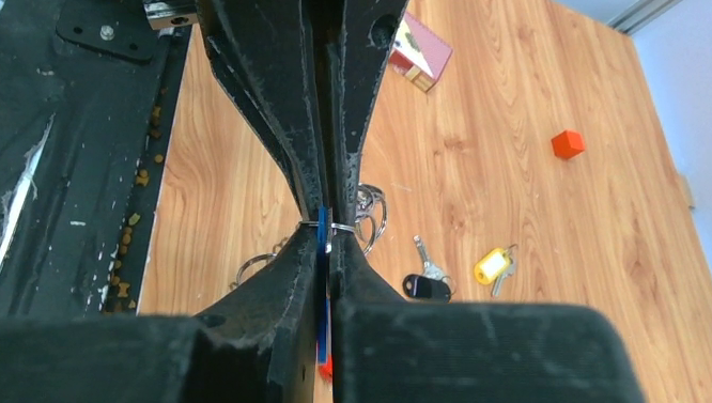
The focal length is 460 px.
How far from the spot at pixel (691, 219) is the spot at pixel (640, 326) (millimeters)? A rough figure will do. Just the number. 236
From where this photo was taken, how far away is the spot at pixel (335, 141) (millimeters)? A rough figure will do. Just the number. 131
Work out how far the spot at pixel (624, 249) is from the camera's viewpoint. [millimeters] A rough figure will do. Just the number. 563
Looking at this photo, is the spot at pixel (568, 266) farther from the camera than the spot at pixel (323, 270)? yep
